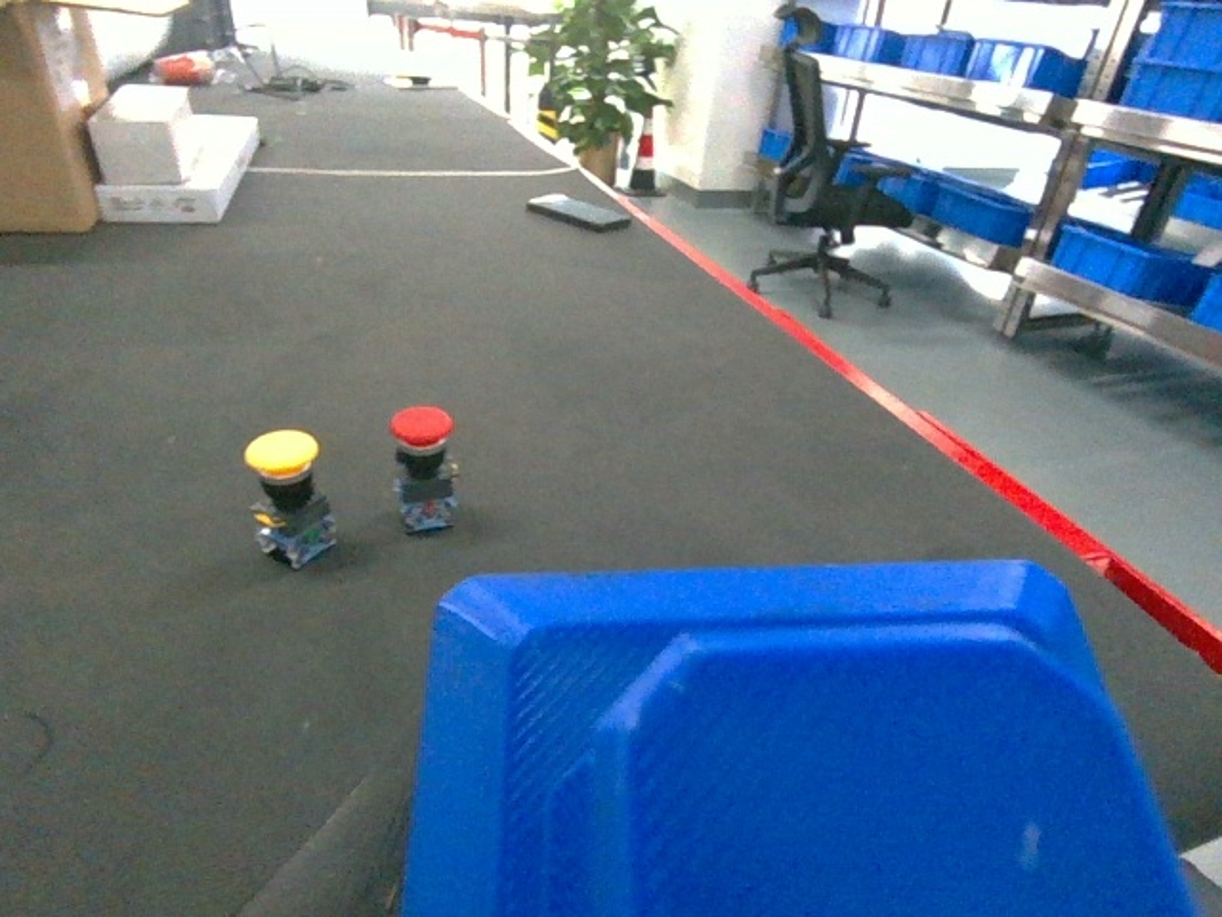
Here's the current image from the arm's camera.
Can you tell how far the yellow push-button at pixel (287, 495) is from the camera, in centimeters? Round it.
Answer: 45 cm
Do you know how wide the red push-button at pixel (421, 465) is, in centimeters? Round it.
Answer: 4 cm
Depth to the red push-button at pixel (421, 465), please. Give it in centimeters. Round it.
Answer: 49 cm
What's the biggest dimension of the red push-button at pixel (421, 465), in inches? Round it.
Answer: 3 in
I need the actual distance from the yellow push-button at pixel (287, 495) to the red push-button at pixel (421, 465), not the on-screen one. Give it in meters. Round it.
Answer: 0.08 m
